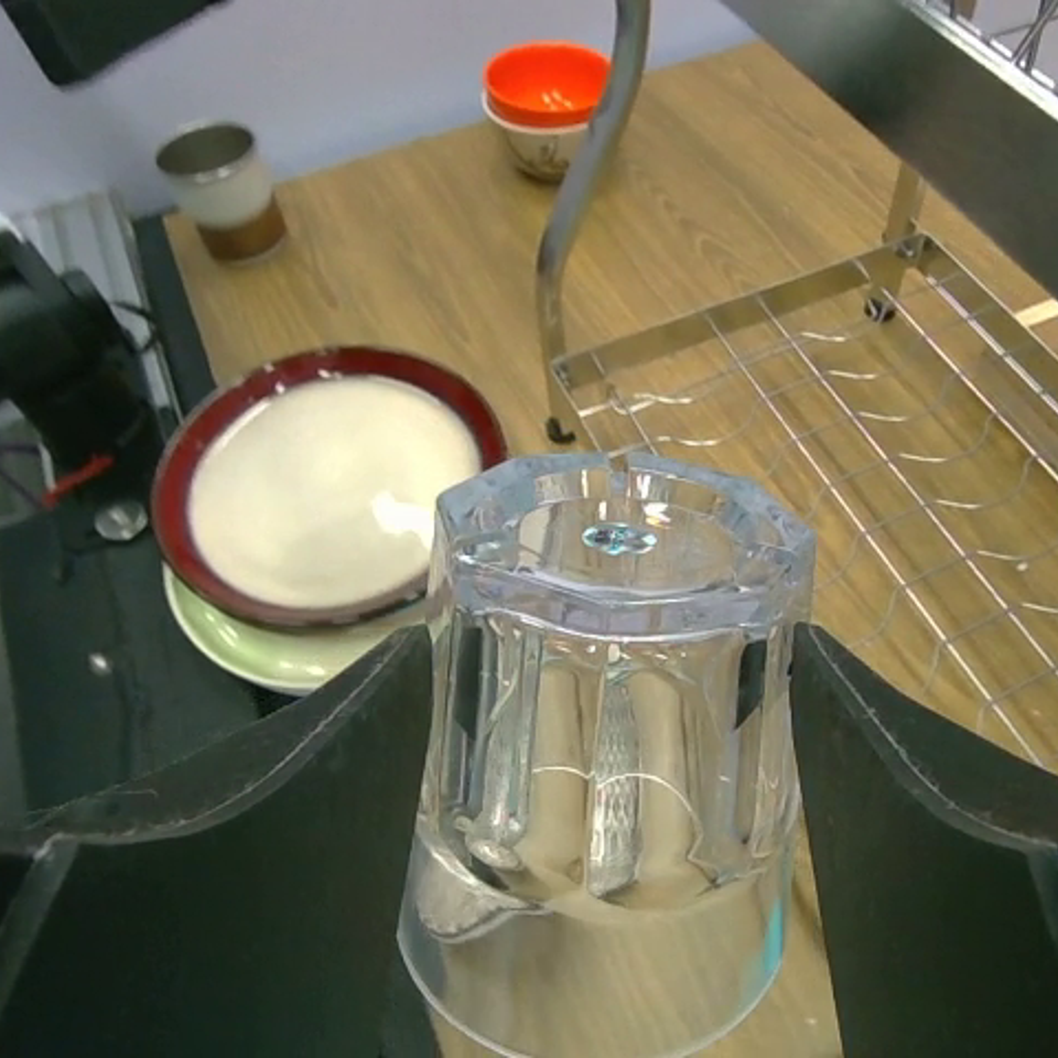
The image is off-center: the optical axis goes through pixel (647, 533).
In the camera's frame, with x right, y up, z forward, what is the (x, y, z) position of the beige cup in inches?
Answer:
(-13.4, 11.3, 26.4)
